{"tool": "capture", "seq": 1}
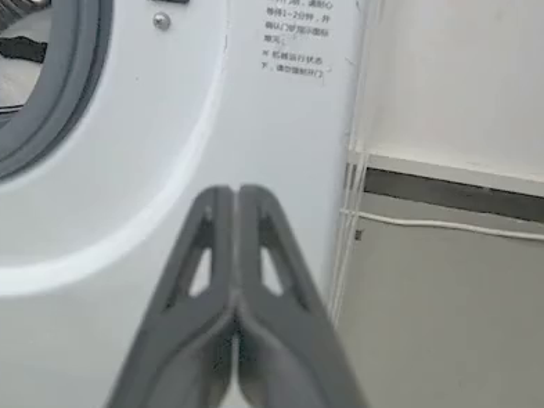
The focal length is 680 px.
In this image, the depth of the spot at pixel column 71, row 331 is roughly 0.466 meters.
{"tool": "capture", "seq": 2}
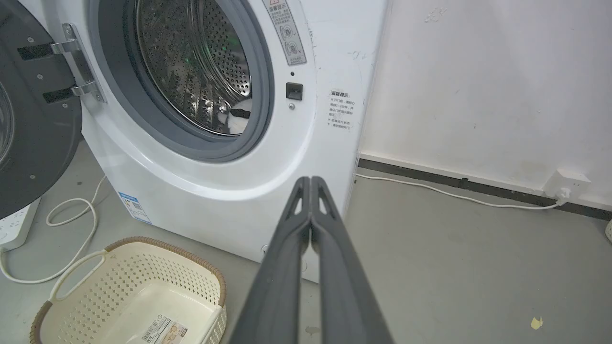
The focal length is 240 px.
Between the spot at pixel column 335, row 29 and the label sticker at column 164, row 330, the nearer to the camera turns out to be the spot at pixel column 335, row 29.
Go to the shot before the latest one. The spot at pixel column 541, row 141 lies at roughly 0.872 meters from the camera.
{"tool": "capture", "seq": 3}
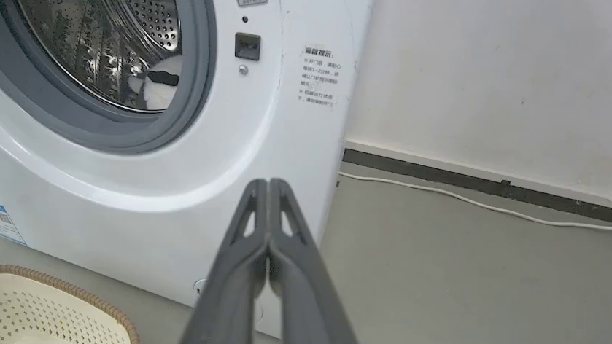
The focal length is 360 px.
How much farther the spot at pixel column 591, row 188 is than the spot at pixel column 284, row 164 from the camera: 0.514 meters.
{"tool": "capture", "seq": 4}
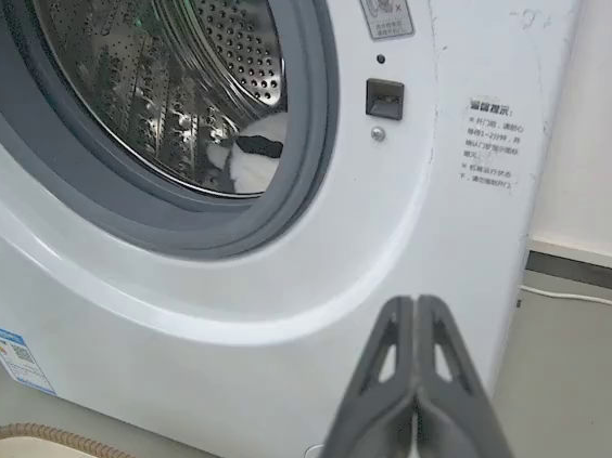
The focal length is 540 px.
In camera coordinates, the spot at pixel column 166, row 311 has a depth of 0.529 meters.
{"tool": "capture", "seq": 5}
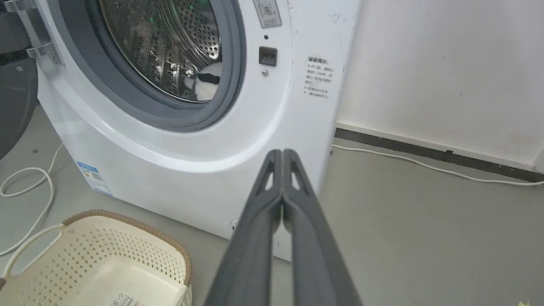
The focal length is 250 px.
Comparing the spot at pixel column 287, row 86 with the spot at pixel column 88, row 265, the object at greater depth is the spot at pixel column 88, row 265.
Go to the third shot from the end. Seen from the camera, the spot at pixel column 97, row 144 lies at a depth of 0.425 meters.
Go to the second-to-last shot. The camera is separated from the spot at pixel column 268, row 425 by 0.535 meters.
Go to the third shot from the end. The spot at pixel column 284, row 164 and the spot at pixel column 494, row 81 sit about 0.611 meters from each other.
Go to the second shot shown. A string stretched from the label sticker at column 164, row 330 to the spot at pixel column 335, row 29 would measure 0.650 meters.
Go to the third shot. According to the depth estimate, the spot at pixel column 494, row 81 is 0.773 meters from the camera.
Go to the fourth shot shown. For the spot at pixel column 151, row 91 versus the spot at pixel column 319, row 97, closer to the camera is the spot at pixel column 319, row 97.
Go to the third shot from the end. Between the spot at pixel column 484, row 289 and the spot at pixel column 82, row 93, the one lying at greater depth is the spot at pixel column 484, row 289.
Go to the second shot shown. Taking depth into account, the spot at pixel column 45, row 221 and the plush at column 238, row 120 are 0.758 meters apart.
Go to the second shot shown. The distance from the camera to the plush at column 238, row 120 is 0.557 meters.
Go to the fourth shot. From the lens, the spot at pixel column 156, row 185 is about 0.554 meters away.
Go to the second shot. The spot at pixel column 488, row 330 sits 0.506 meters from the camera.
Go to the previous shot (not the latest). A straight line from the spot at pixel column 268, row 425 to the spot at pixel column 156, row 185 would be 0.262 meters long.
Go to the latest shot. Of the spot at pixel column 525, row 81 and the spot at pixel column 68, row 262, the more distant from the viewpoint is the spot at pixel column 525, row 81.
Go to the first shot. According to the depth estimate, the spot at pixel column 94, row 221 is 0.424 meters from the camera.
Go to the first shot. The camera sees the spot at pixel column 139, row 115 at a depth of 0.370 meters.
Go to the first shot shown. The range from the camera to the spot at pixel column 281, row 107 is 0.324 meters.
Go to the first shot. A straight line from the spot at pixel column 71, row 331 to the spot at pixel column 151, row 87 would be 0.200 meters long.
